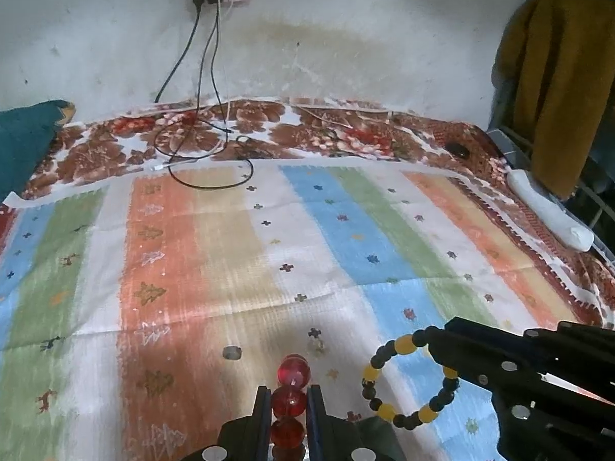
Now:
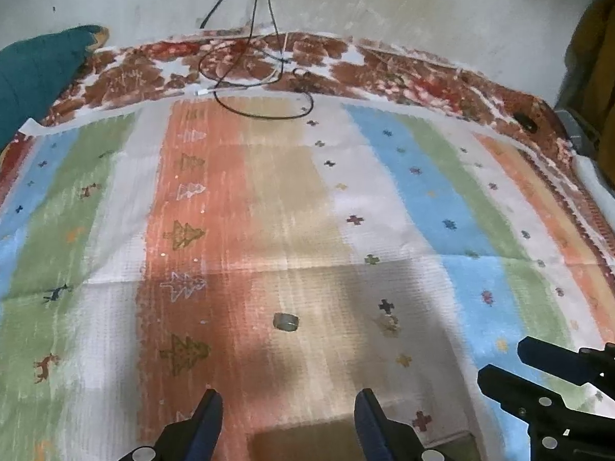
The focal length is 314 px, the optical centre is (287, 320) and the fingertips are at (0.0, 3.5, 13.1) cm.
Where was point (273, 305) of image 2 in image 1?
[222, 342]
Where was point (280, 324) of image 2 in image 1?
[227, 355]
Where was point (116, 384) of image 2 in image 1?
[104, 410]
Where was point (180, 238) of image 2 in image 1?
[147, 296]
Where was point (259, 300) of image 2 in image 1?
[210, 339]
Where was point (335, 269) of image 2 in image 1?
[270, 308]
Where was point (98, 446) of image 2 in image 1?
[92, 457]
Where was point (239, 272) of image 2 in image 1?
[194, 319]
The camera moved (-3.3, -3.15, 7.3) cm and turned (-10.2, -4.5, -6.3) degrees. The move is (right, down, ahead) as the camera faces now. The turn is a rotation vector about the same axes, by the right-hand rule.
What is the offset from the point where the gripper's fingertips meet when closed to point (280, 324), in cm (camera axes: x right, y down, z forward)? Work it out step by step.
Same point in image 1: (227, 355)
Lens distortion: small
Without the rotation = (227, 355) rotated by (10.2, 4.5, 6.3) degrees = (252, 294)
Disparity in y = 294 - 324 = -30 px
Pixels from centre = 294 - 320 = -26 px
Depth = (focal length · move down - pixels from centre · move ahead) / disparity = (314 · (-3.15) - (-26) · 7.3) / (-30) = (-989.1 - (-189.8)) / (-30) = -799.3 / (-30) = 26.6 cm
Right of the camera = (x - centre x) · depth / focal length = (280 - 287) · 26.6 / 314 = -0.6 cm
Down from the camera = (y - centre y) · depth / focal length = (324 - 320) · 26.6 / 314 = 0.3 cm
From the fingertips = (right, down, depth) - fingertips = (-0.6, 0.3, 26.6) - (0.0, 3.5, 13.1) = (-0.6, -3.2, 13.5) cm
If I closed now, would that point be between the fingertips? no
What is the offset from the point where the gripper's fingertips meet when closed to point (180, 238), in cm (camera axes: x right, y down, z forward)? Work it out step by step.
Same point in image 1: (147, 296)
Lens distortion: too large to triangulate
Estimated depth ≈ 30.1 cm
Right of the camera ≈ -11.1 cm
Down from the camera ≈ -8.4 cm
From the fingertips = (right, down, depth) - fingertips = (-11.1, -8.4, 30.1) - (0.0, 3.5, 13.1) = (-11.1, -11.9, 17.0) cm
If I closed now, would that point be between the fingertips? no
